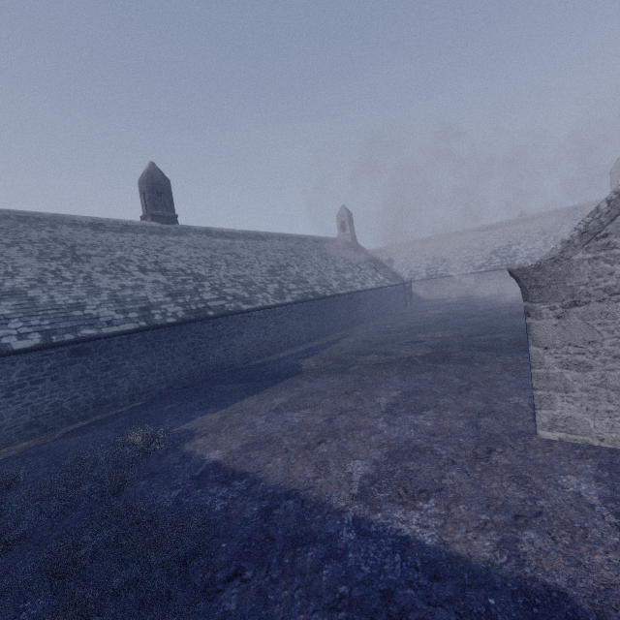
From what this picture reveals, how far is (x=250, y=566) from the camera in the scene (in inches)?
157

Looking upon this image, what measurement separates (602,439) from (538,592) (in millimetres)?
3588

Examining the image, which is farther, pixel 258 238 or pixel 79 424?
pixel 258 238

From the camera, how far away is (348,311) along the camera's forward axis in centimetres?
2488

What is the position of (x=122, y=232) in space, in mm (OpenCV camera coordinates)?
(-10620, -4363, 17562)

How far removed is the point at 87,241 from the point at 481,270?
39.2 m

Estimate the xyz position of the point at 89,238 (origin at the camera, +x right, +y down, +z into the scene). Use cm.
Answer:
(-1116, -361, 1570)

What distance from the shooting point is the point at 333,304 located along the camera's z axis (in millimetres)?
23344

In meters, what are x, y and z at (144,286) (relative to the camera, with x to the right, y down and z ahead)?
(-7.69, -1.11, 14.44)

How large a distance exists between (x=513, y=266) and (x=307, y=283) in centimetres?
1735

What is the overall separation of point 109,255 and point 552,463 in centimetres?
1796

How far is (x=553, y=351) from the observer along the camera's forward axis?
561 cm

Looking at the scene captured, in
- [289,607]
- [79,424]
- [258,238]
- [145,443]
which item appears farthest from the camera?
[258,238]

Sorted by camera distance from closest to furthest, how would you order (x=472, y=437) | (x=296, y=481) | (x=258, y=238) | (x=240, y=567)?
1. (x=240, y=567)
2. (x=296, y=481)
3. (x=472, y=437)
4. (x=258, y=238)

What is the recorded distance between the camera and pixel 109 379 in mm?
11547

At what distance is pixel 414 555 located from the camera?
3.81 meters

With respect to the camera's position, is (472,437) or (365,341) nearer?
(472,437)

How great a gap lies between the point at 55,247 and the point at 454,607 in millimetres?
17853

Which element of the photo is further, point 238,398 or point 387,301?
point 387,301

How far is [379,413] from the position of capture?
26.5 feet

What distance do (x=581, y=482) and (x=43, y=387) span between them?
13819 mm

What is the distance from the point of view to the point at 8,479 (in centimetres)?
683

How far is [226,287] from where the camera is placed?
1752cm
